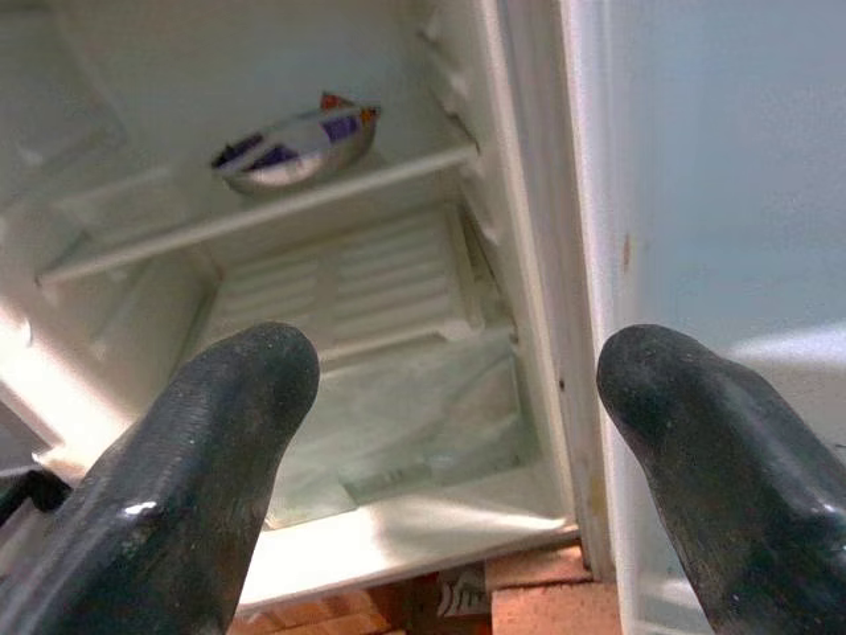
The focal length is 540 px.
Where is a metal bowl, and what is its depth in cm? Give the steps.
Pixel: (298, 144)
Edge pixels: (230, 186), (378, 107)
Size in pixels = sqrt((378 - 230)^2 + (186 - 107)^2) = 168 px
Real size: about 14.9 cm
Depth = focal length * real size / size in pixels = 540 * 14.9 / 168 = 47.9 cm
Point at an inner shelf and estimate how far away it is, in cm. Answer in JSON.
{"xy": [253, 218], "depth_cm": 45.4}
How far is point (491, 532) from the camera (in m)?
0.602
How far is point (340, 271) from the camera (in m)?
0.638
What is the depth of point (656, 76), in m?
0.198
